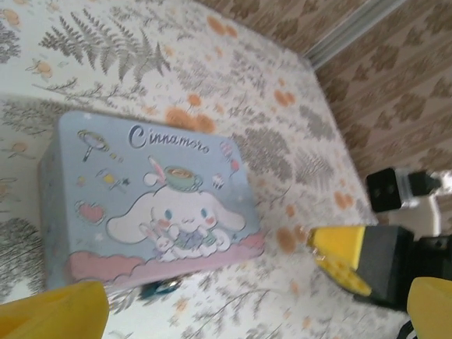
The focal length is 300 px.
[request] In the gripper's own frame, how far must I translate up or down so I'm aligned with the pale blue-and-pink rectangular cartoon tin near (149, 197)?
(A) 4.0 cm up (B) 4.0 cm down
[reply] B
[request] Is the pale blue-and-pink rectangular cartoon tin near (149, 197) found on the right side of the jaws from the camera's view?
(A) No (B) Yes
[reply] A
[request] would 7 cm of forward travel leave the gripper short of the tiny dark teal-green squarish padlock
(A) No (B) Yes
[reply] B
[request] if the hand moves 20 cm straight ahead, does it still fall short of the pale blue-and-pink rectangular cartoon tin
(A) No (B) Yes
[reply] A
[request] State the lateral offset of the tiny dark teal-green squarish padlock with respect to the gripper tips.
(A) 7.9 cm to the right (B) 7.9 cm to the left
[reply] B
